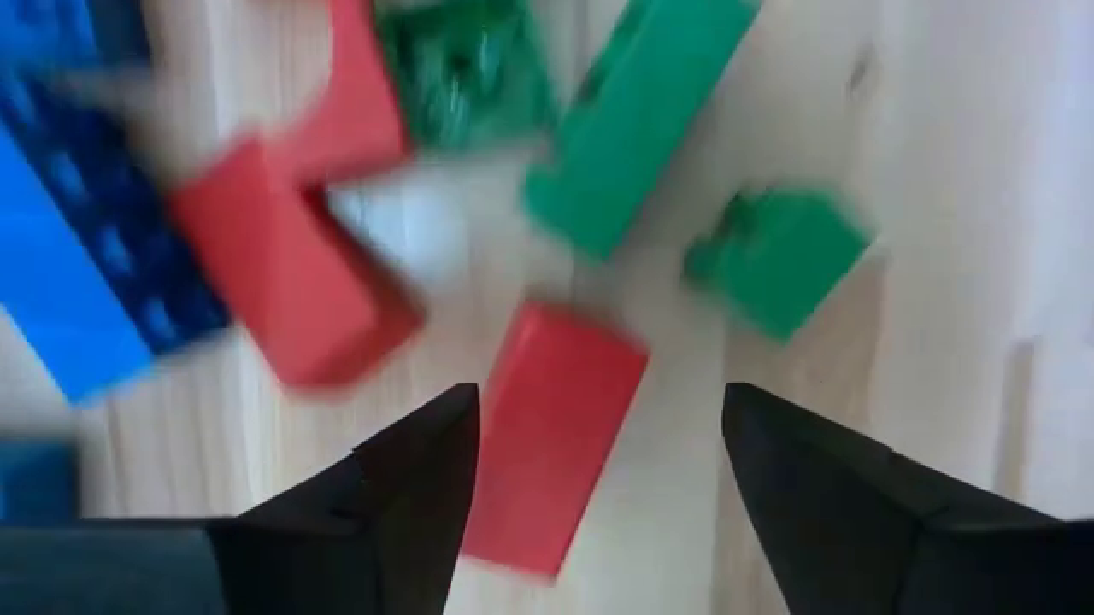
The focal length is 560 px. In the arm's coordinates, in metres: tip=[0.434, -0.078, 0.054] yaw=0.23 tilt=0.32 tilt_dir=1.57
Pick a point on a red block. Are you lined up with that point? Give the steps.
Red block: pixel (547, 426)
Where the gripper would land: (595, 399)
Offset right in the image ≈ -0.010 m
Offset up in the image ≈ -0.006 m
Image right, in the arm's axes = (cos(yaw), sin(yaw)) = (cos(0.23), sin(0.23)) = (0.974, 0.228)
Image up, in the arm's axes = (-sin(yaw), cos(yaw)) = (-0.228, 0.974)
Move = offset right × image right + offset up × image up = -0.010 × (0.974, 0.228) + (-0.006) × (-0.228, 0.974) = (-0.008, -0.008) m
Target = tip + move = (0.434, -0.078) + (-0.008, -0.008) = (0.426, -0.086) m
Length of the move = √((-0.008)² + (-0.008)²) = 0.011 m
Lined up (within 0.02 m)? 0.011 < 0.02, so yes
